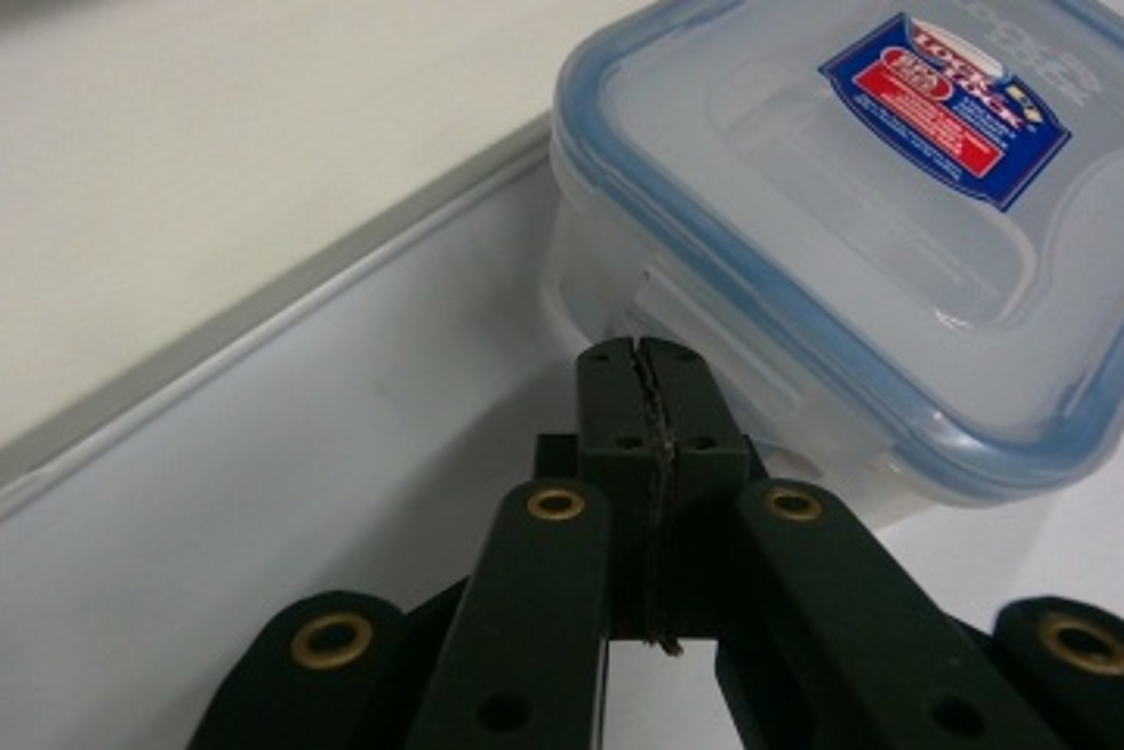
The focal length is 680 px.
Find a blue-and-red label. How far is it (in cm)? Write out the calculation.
Position in the image: (928, 89)
Edges: (861, 41), (1038, 174)
Size in the image = √((1038 - 861)² + (174 - 41)²) = 221 px
Actual size ≈ 3.6 cm
Distance from the camera = focal length × actual size / size in the image = 680 × 3.6 / 221 = 11.1 cm
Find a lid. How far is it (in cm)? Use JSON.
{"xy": [928, 170], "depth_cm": 10.3}
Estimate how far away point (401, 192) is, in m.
0.128
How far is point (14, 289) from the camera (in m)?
0.104
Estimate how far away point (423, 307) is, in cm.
13.4
